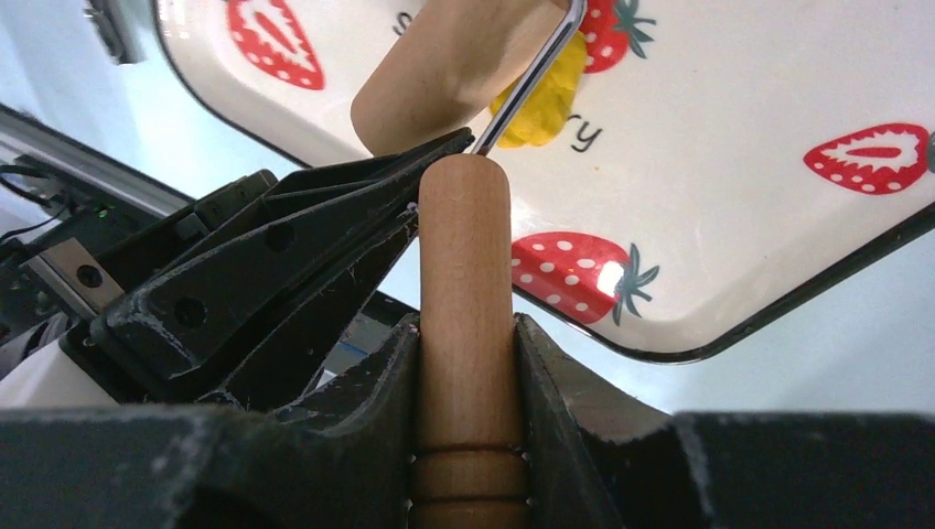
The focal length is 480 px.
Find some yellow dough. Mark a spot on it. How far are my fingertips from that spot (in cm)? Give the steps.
Where the fingertips would meet: pixel (469, 321), depth ≈ 14.9 cm
Yellow dough: pixel (537, 123), depth ≈ 21.4 cm
Forward = object depth - fingertip depth = 21.4 - 14.9 = 6.5 cm
Right of the fingertips ≈ 3.0 cm
Down from the fingertips ≈ -8.2 cm
Distance = √(forward² + right² + down²) = √(6.5² + 3.0² + (-8.2)²) = 10.9 cm
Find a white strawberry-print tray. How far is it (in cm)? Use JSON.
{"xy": [734, 165], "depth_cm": 20.8}
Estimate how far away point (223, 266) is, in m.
0.125
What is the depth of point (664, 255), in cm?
25.1
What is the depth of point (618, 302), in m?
0.283
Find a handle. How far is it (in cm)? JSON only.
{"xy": [469, 467], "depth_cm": 10.0}
